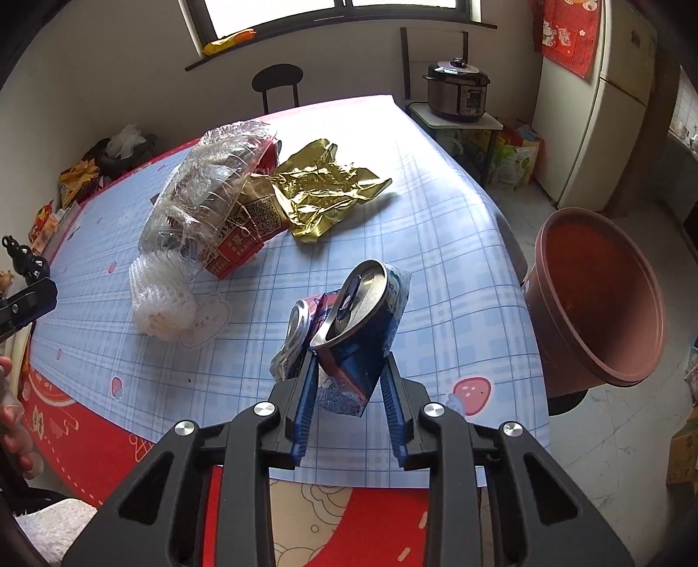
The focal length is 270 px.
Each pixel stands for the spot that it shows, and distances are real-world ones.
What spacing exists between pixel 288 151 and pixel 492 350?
1.285 feet

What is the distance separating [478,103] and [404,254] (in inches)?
42.78

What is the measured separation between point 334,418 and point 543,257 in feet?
0.89

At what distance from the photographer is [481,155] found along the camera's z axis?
118.9 centimetres

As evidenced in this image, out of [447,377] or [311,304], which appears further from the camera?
[447,377]

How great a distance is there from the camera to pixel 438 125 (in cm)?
92.8

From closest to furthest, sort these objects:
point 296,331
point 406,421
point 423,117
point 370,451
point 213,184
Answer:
point 406,421
point 296,331
point 370,451
point 213,184
point 423,117

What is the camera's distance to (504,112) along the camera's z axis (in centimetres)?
116.3

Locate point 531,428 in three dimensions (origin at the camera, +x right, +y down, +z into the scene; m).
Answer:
(0.112, 0.084, 0.119)

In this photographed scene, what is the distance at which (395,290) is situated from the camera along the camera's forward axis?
0.11 metres

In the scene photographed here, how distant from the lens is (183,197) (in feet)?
0.67

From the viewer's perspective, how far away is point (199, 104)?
969 millimetres

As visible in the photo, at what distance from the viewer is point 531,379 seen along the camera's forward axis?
0.442ft

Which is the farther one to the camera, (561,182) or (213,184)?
(561,182)

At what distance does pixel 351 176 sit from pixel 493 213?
161mm

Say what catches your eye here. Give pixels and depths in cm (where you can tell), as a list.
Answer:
- clear plastic container (205,196)
- red carton (244,236): 21.4 cm
- black stool (277,83): 86.4 cm
- pressure cooker (456,90): 79.3 cm
- crushed can (358,332): 10.2 cm
- terracotta-coloured tub (602,297)

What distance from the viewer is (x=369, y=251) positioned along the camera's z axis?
245 millimetres

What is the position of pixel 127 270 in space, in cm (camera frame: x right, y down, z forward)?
(-33.9, -3.0, 31.0)
